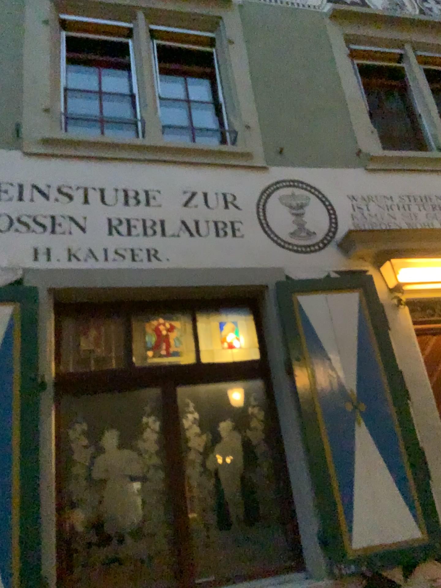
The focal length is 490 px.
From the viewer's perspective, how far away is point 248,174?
159 inches

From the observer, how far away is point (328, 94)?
4609 millimetres

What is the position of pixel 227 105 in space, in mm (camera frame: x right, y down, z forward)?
(71, -1638, 4434)

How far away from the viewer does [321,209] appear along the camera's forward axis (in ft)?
13.3

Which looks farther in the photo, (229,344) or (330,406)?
(229,344)

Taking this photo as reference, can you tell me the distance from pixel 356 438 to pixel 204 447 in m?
1.00

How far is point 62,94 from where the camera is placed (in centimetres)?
405

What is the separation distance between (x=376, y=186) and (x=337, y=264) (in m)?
0.92

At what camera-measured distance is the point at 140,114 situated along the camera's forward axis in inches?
166

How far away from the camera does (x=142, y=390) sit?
3355mm

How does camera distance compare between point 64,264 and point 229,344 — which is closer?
point 64,264

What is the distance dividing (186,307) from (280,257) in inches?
32.2

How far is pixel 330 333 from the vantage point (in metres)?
3.50

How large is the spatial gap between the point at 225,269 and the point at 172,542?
183 centimetres

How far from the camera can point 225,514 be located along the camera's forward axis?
3.17m

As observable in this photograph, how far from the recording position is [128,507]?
3.06m

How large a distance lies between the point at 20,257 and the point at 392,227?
291 centimetres

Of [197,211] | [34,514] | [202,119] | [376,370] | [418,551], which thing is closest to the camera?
[34,514]

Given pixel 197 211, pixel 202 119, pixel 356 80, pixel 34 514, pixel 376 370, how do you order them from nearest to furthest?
1. pixel 34 514
2. pixel 376 370
3. pixel 197 211
4. pixel 202 119
5. pixel 356 80

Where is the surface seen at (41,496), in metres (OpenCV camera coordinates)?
(-0.98, 1.15, 2.71)

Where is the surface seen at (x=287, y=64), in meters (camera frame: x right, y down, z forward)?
(0.64, -2.11, 4.66)

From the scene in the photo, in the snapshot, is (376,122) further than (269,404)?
Yes

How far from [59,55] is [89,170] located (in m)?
1.20
